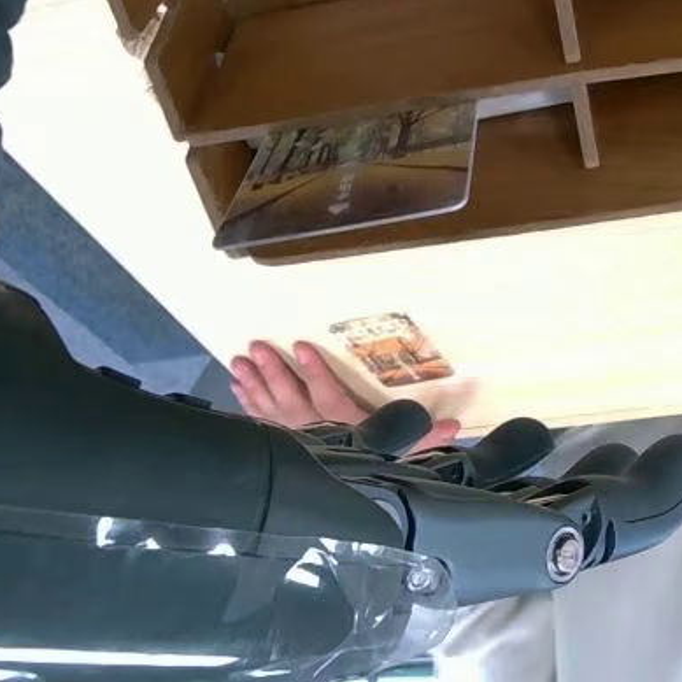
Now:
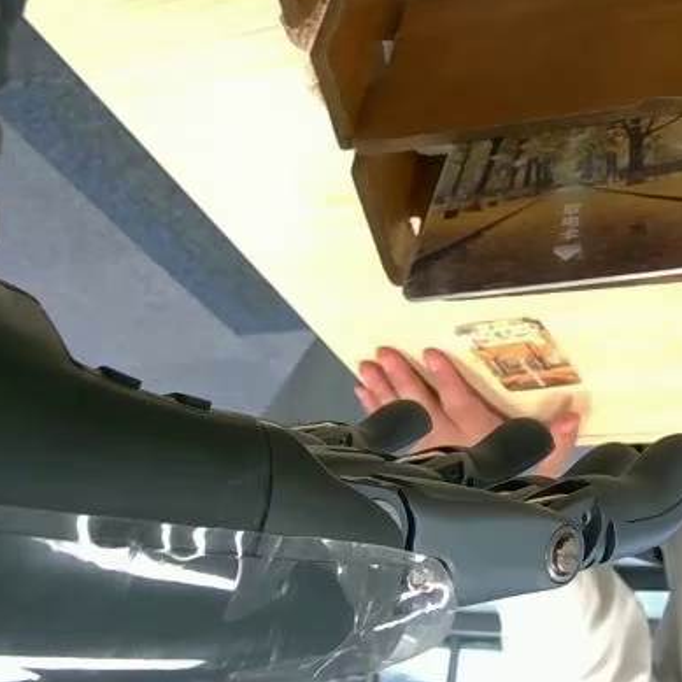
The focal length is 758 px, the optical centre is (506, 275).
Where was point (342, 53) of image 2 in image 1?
[178, 62]
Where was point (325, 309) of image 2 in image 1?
[201, 312]
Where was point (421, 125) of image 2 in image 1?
[240, 119]
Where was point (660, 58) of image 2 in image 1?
[430, 64]
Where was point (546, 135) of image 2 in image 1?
[339, 126]
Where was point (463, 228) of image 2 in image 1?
[265, 196]
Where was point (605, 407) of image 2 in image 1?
[479, 399]
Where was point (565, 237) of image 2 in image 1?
[338, 198]
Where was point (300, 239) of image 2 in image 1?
[173, 244]
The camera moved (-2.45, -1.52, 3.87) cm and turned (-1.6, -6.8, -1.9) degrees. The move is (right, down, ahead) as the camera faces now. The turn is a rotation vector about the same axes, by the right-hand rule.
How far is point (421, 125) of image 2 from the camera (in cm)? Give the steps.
Same point in image 1: (240, 119)
Lens distortion: small
Without the rotation = (240, 119) rotated by (1.6, 6.8, 1.9) degrees = (342, 95)
Parallax in x = 342 - 421 = -79 px
Pixels from centre = 342 - 506 = -164 px
Depth = (focal length × move right - pixels from centre × move ahead) / parallax = (758 × (-2.45) - (-164) × 3.87) / (-79) = (-1857.1 - (-634.68)) / (-79) = -1222.42 / (-79) = 15.5 cm
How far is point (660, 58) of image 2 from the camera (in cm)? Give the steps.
Same point in image 1: (430, 64)
Lens distortion: small
Without the rotation = (430, 64) rotated by (1.6, 6.8, 1.9) degrees = (527, 41)
Parallax in x = 527 - 660 = -133 px
Pixels from centre = 527 - 506 = 21 px
Depth = (focal length × move right - pixels from centre × move ahead) / parallax = (758 × (-2.45) - 21 × 3.87) / (-133) = (-1857.1 - 81.27) / (-133) = -1938.37 / (-133) = 14.6 cm
